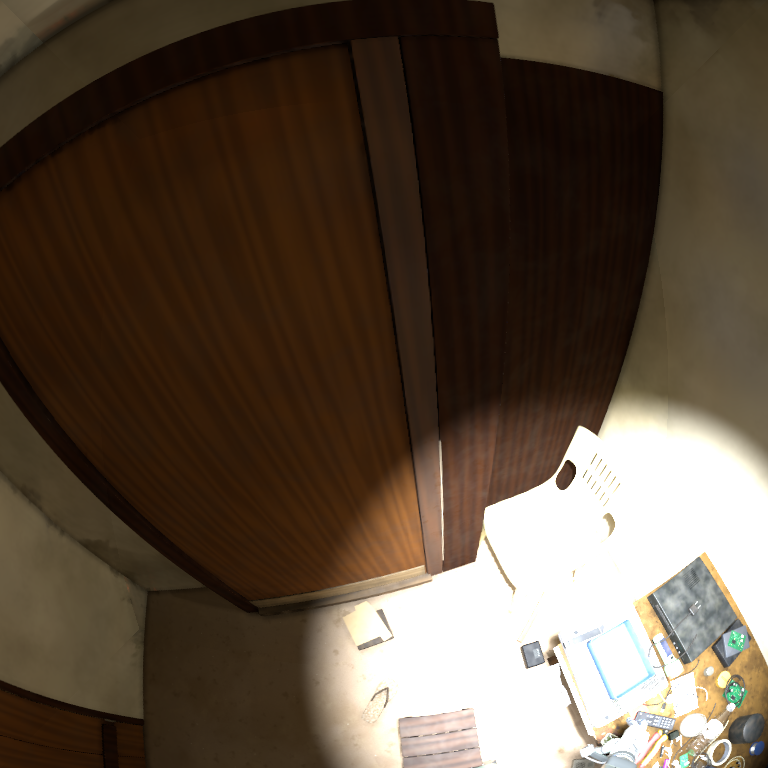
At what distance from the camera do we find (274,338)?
73.4 cm

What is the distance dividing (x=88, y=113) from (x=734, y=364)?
1.689 m

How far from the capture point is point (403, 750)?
0.881 m

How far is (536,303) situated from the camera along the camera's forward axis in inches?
40.82

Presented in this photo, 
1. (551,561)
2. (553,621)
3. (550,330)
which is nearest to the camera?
(550,330)

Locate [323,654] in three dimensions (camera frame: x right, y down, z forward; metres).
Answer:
(-0.306, 1.368, 1.458)

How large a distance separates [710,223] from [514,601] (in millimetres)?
1667

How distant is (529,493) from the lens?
1.566 metres

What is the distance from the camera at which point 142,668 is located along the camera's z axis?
52.03 inches

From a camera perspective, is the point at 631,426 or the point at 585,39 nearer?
the point at 585,39

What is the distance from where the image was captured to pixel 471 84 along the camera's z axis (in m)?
0.476

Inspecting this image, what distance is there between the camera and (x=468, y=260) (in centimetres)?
70.2

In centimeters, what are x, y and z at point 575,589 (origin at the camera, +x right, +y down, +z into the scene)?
(101.0, 108.3, 150.9)

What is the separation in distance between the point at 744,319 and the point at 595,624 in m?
1.022

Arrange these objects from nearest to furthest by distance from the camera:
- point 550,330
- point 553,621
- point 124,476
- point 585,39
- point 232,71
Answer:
point 232,71 < point 585,39 < point 124,476 < point 550,330 < point 553,621

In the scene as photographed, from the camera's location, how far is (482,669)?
4.271 ft

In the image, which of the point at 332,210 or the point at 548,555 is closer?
the point at 332,210

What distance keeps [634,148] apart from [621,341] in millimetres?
758

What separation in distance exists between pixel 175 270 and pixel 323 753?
199.0cm

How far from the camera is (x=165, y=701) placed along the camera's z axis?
118.6 centimetres

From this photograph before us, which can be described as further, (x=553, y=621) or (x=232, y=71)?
(x=553, y=621)

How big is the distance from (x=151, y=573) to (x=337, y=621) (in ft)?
3.661

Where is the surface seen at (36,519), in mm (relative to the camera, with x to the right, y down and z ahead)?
(-1668, 651, 1074)
